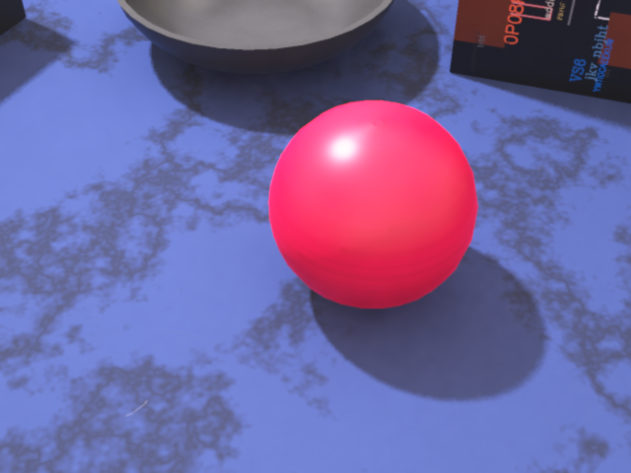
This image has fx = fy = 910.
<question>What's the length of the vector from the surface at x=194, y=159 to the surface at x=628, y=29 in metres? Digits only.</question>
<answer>0.180</answer>
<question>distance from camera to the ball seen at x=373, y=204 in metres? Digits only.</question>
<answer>0.261</answer>
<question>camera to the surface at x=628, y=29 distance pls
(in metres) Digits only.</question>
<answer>0.363</answer>
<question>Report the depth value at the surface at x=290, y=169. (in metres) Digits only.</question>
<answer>0.276</answer>
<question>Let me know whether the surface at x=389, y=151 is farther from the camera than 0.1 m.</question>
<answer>yes</answer>
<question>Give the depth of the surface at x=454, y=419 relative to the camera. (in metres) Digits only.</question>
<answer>0.276</answer>
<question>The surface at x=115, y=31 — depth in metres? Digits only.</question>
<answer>0.426</answer>
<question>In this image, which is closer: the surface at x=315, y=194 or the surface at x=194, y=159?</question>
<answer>surface at x=315, y=194</answer>
